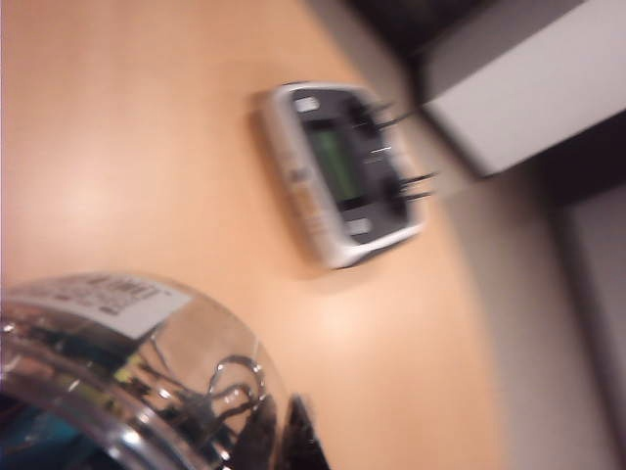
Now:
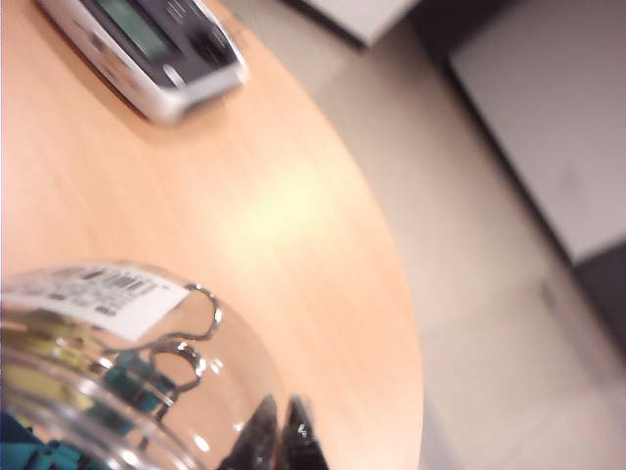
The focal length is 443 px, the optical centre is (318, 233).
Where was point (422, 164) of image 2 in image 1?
[514, 314]
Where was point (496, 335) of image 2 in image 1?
out of view
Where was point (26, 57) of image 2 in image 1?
[230, 179]
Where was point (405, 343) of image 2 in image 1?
out of view
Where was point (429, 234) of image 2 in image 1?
[507, 395]
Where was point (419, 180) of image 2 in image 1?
[507, 330]
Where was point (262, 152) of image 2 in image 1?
[406, 312]
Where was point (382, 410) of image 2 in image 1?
out of view
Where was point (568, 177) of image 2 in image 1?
out of view
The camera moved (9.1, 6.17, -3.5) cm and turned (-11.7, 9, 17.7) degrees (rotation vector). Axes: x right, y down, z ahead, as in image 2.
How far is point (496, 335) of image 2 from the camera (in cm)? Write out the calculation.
Same point in image 1: out of view, so can't triangulate
Depth: about 258.8 cm
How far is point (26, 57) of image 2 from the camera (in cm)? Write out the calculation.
Same point in image 1: (230, 179)
Lens distortion: small
With the camera's turn undone = (230, 179) rotated by (11.7, -9, -17.7) degrees = (122, 124)
Parallax in x = 122 - 26 = 96 px
Pixels from centre = 122 - 318 = -196 px
Depth = (focal length * move right - pixels from centre * move ahead) / parallax = (443 * 9.1 - (-196) * (-3.5)) / 96 = (4031.3 - 686) / 96 = 3345.3 / 96 = 34.8 cm
